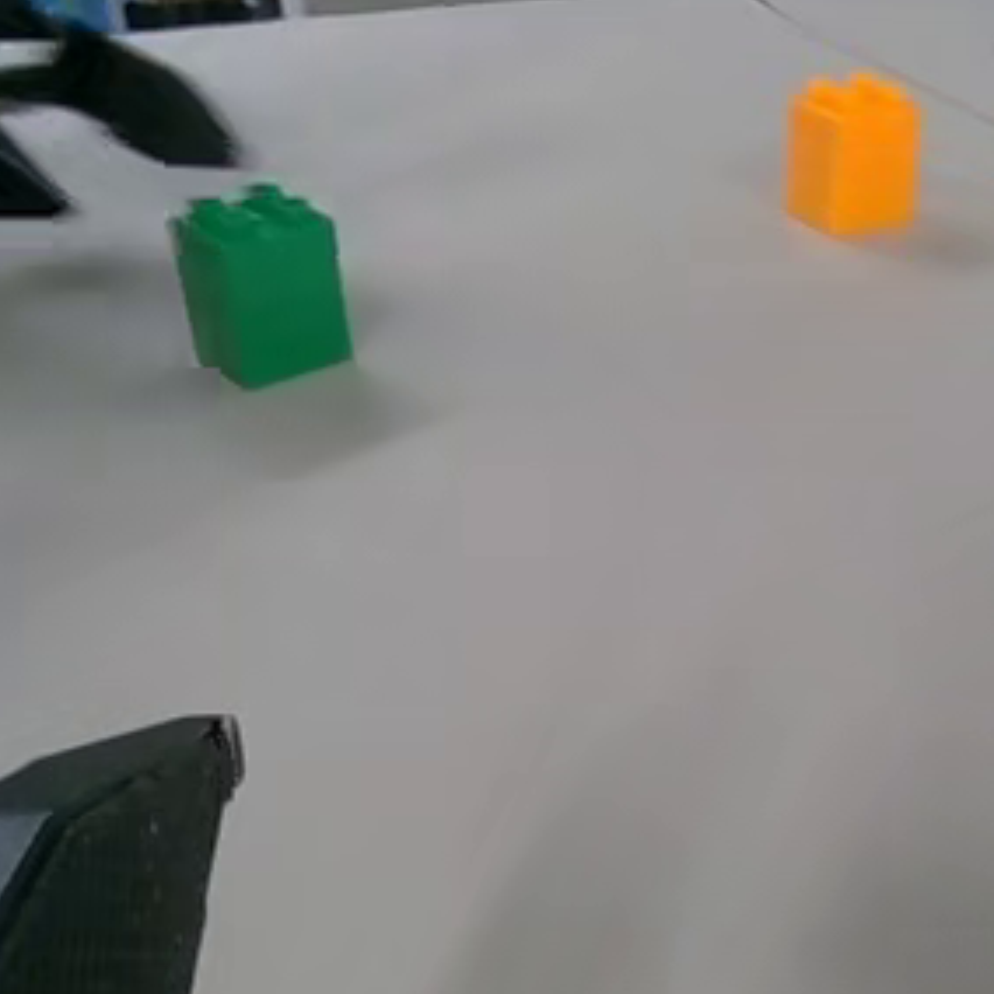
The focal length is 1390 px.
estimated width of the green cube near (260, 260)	1.6 inches
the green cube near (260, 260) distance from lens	13.4 inches
